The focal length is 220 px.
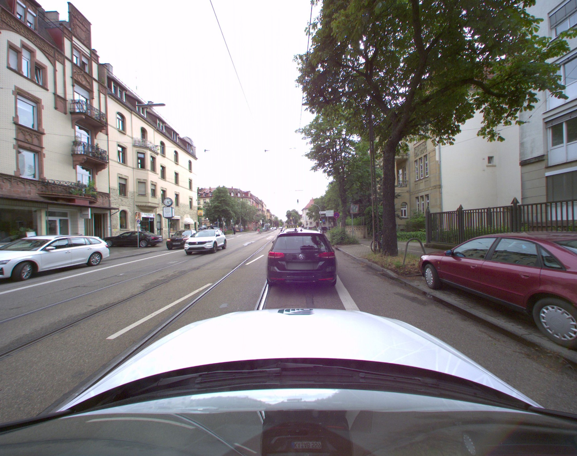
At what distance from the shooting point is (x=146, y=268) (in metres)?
8.75

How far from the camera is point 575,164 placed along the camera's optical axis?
10.7 metres

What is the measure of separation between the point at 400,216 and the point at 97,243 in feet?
82.5

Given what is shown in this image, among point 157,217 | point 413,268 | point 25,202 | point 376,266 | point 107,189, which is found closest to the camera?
point 413,268

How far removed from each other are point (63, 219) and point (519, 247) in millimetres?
27252

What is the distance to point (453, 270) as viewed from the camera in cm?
463

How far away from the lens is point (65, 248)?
8907 millimetres

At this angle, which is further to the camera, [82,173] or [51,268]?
[82,173]

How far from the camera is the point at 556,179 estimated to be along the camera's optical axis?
11.5 meters

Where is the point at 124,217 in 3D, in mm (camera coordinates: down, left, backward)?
(-1047, 18542, -23786)

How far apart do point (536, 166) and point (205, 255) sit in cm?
1961

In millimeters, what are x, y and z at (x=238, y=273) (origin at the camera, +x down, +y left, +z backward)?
(1540, 1803, -7150)

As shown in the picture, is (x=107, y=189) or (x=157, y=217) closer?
(x=107, y=189)

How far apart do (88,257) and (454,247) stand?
13.9m

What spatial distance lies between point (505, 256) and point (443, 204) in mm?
19704

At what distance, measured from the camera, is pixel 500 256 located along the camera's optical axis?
3.88m

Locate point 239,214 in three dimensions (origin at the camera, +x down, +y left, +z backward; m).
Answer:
(-3.86, 16.94, -69.38)

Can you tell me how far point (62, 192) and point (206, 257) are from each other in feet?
49.3

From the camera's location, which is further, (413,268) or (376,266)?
(376,266)

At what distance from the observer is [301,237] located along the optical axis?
4899mm

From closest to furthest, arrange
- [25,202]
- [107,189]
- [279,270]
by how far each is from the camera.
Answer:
[279,270] < [25,202] < [107,189]

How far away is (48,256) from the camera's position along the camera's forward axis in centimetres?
823

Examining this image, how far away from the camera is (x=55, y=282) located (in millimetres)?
6807
